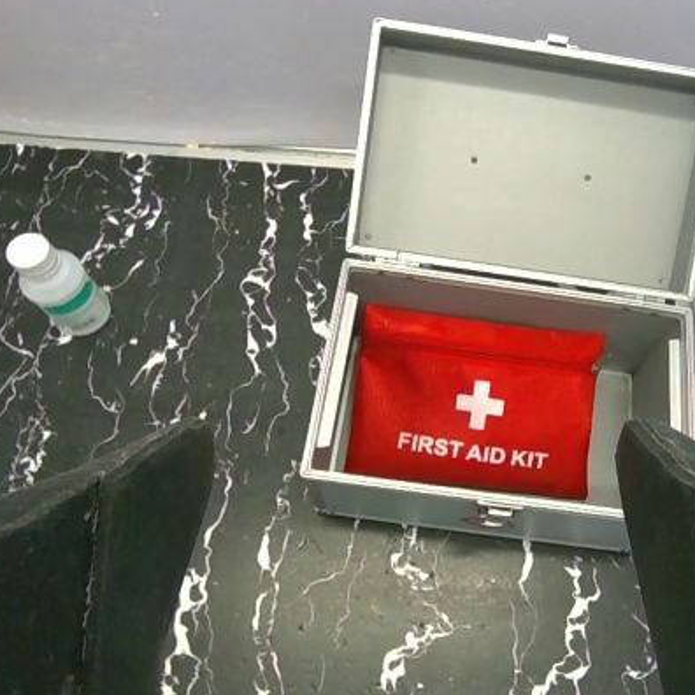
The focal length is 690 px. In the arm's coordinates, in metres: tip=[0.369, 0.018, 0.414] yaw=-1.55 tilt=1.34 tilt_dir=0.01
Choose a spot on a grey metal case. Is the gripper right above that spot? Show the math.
Grey metal case: at (534, 178)
Spot straight below the gripper: (395, 616)
Error right in the picture: about 0.095 m
Error up in the picture: about 0.293 m
Picture right, in the arm's axes = (cos(yaw), sin(yaw)) = (cos(-1.55), sin(-1.55)) = (0.021, -1.000)
Picture up, in the arm's axes = (-sin(yaw), cos(yaw)) = (1.000, 0.021)
Move = error right * picture right + error up * picture up = 0.095 * (0.021, -1.000) + 0.293 * (1.000, 0.021) = (0.295, -0.089) m
Goal = tip + move = (0.369, 0.018) + (0.295, -0.089) = (0.664, -0.071) m
Length of the move = sqrt(0.295^2 + (-0.089)^2) = 0.308 m
Lined up (within 0.02 m)? 0.308 >= 0.02, so no
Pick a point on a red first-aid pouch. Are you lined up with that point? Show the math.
Red first-aid pouch: at (464, 402)
Spot straight below the gripper: (395, 616)
Error right in the picture: about 0.048 m
Error up in the picture: about 0.147 m
Picture right, in the arm's axes = (cos(yaw), sin(yaw)) = (cos(-1.55), sin(-1.55)) = (0.021, -1.000)
Picture up, in the arm's axes = (-sin(yaw), cos(yaw)) = (1.000, 0.021)
Move = error right * picture right + error up * picture up = 0.048 * (0.021, -1.000) + 0.147 * (1.000, 0.021) = (0.148, -0.045) m
Goal = tip + move = (0.369, 0.018) + (0.148, -0.045) = (0.517, -0.027) m
Length of the move = sqrt(0.148^2 + (-0.045)^2) = 0.155 m
Lined up (within 0.02 m)? 0.155 >= 0.02, so no
